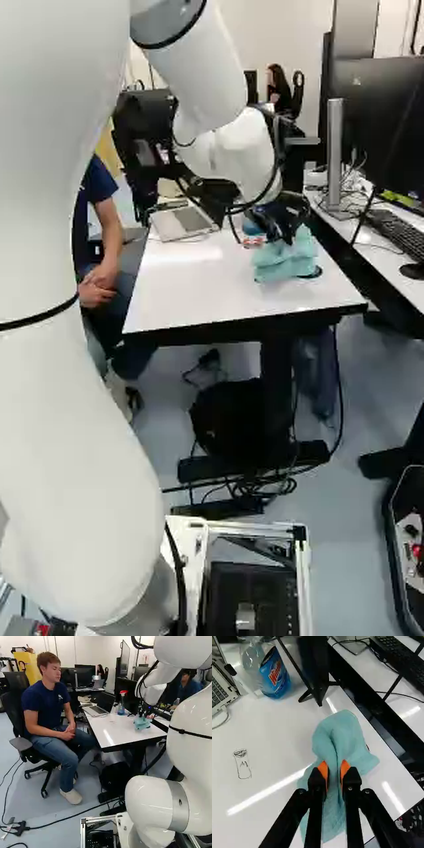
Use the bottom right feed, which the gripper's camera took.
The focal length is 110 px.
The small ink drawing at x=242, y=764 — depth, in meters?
0.299 m.
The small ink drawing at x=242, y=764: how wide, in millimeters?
33 mm.
